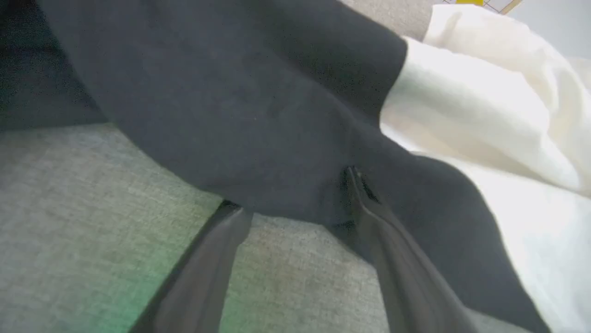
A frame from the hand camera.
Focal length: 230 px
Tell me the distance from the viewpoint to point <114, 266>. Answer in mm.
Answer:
74 millimeters
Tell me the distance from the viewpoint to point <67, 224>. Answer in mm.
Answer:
74 millimeters
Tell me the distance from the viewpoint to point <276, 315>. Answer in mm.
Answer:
83 millimeters
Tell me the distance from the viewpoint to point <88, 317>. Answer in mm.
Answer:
68 millimeters
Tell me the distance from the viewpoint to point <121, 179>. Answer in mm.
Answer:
83 millimeters
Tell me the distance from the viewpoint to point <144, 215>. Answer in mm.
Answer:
81 millimeters
